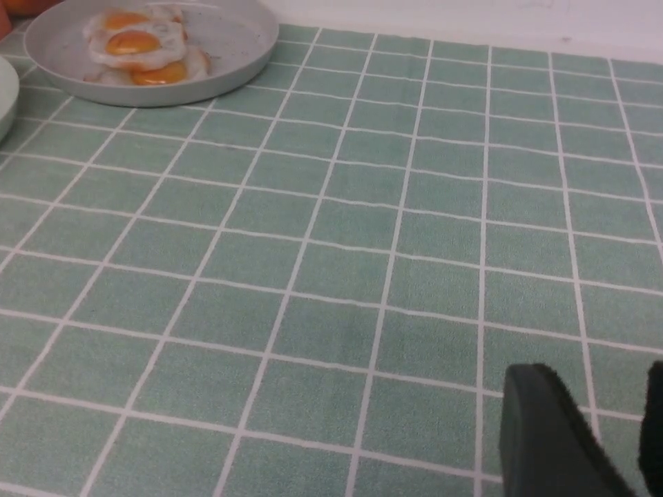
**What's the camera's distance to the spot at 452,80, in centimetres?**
49 centimetres

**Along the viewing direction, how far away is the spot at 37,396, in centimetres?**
27 centimetres

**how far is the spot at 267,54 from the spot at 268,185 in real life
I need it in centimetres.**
14 centimetres

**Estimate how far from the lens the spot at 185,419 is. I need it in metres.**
0.26 metres

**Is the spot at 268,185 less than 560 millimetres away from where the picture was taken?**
yep

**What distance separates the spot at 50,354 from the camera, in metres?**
0.29 metres

